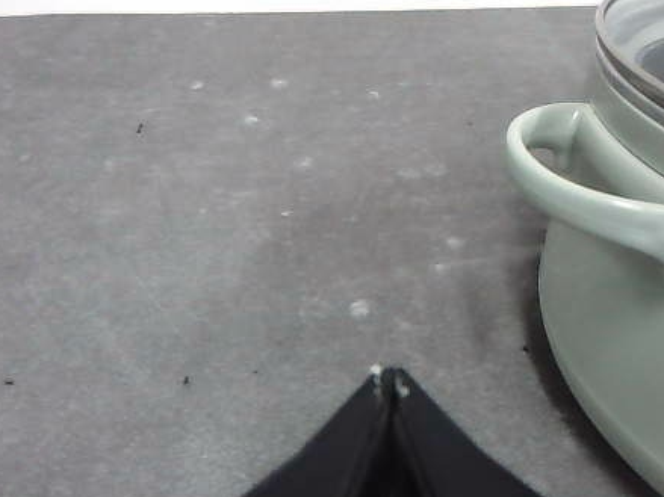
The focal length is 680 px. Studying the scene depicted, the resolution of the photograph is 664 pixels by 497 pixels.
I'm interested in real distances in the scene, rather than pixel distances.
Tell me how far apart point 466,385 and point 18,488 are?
0.17 metres

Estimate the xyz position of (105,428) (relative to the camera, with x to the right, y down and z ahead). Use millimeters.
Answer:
(-89, 71, 279)

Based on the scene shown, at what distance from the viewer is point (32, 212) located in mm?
416

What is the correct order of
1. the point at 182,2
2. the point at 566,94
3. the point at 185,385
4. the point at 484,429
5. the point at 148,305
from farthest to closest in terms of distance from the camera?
the point at 182,2 → the point at 566,94 → the point at 148,305 → the point at 185,385 → the point at 484,429

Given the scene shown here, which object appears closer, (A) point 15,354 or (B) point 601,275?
(B) point 601,275

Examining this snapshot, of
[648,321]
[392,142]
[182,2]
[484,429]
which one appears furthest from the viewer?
[182,2]

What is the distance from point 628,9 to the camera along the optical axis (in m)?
0.26

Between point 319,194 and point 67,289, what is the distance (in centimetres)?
15.1

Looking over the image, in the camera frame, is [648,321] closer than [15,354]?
Yes

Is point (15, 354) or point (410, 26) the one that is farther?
point (410, 26)

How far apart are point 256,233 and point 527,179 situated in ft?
0.74

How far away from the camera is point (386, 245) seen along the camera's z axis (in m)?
0.38

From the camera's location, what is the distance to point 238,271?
361 millimetres

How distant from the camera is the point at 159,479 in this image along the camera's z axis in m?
0.26

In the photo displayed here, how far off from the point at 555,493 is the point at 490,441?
0.03 m

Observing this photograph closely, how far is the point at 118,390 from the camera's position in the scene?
0.30 metres

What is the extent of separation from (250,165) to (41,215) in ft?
0.41

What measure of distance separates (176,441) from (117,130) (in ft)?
0.98

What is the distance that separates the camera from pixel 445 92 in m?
0.55

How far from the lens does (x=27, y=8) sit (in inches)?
28.87

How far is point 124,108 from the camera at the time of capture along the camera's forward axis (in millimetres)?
539

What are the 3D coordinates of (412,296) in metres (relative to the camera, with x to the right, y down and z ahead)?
(0.040, 0.024, 0.338)

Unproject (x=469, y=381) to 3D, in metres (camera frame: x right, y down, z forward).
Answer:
(0.059, 0.057, 0.289)
